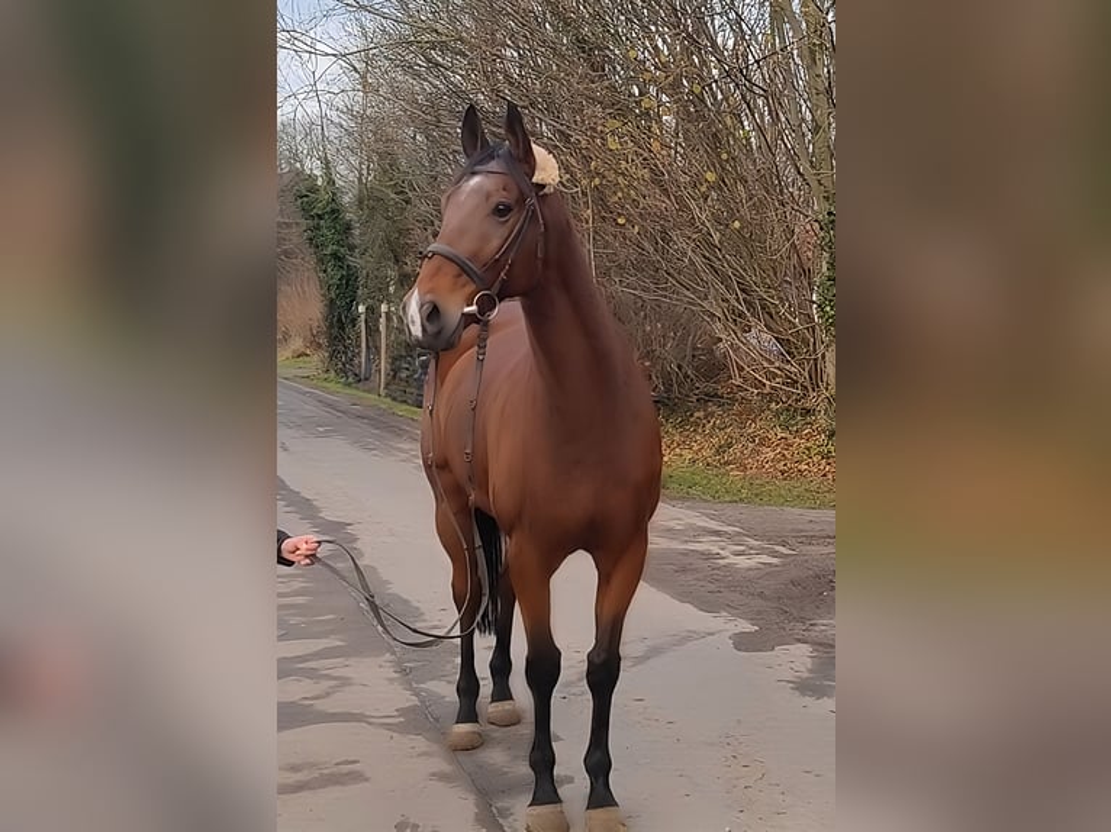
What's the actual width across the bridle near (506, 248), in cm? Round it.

26 centimeters.

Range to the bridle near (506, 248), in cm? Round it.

365 centimeters.

